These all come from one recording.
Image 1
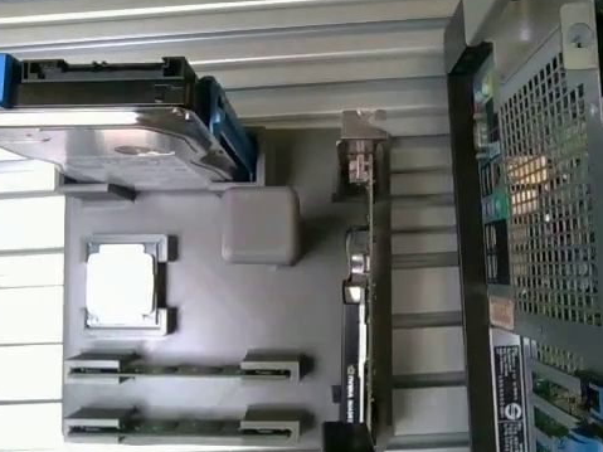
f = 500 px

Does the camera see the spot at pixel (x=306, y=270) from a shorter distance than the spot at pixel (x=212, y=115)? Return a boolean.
False
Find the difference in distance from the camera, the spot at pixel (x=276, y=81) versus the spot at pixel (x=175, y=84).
16.4 cm behind.
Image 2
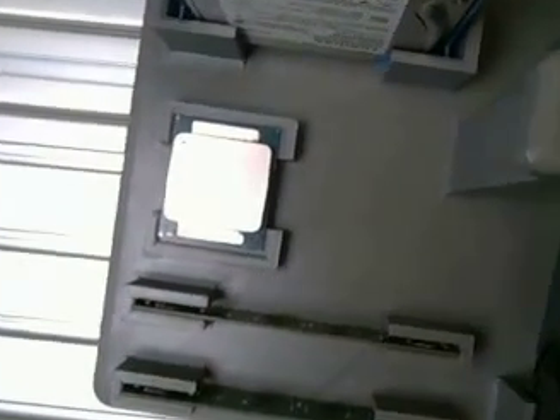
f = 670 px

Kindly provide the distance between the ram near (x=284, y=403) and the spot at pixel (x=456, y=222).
The distance is about 10.8 cm.
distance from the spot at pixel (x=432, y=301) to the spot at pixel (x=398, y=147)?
I'd say 6.9 cm.
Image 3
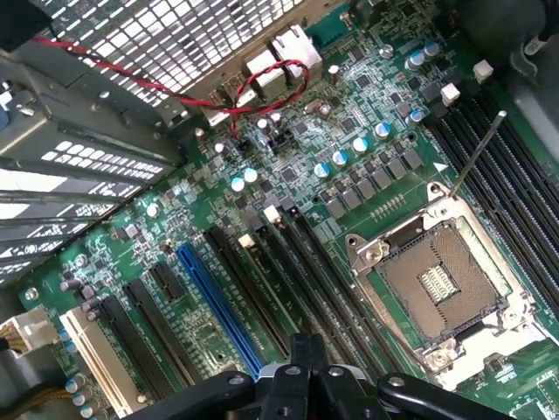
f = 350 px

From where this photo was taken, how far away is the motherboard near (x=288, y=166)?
Maybe 20.9 cm.
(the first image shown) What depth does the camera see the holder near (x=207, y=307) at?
Around 32.2 cm.
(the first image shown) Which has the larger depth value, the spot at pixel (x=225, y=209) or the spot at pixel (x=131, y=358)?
Farther: the spot at pixel (x=131, y=358)
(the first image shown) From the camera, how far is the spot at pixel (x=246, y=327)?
It's 32.0 cm away.
